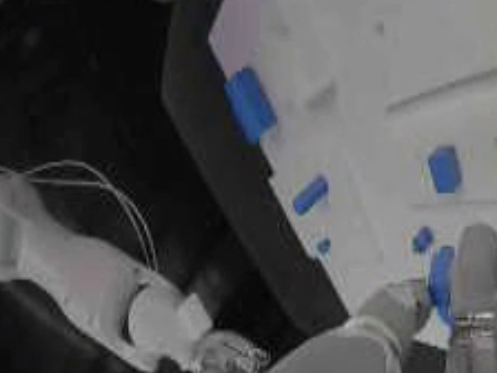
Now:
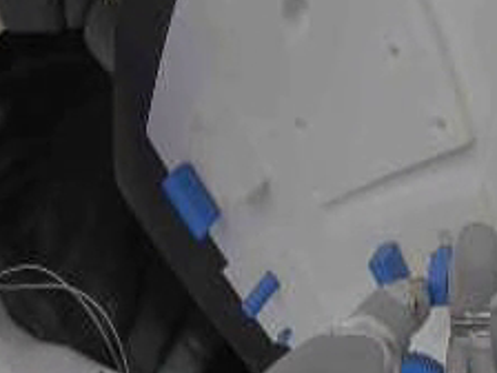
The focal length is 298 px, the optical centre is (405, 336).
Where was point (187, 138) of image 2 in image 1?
[257, 41]
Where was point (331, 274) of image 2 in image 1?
[383, 179]
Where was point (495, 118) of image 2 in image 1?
out of view
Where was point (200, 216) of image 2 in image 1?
[256, 121]
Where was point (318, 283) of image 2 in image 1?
[368, 188]
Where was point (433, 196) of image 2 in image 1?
[494, 106]
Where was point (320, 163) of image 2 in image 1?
[393, 66]
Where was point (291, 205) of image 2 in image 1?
[355, 107]
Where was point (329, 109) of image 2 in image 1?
[410, 19]
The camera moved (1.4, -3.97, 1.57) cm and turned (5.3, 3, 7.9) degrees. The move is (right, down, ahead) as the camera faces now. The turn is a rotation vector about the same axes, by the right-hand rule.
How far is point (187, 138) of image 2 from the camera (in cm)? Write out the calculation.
Match in image 1: (257, 41)
Lens distortion: too large to triangulate
Depth ≈ 20.3 cm
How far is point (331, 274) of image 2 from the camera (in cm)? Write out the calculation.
Match in image 1: (383, 179)
Lens distortion: too large to triangulate
Depth ≈ 22.6 cm
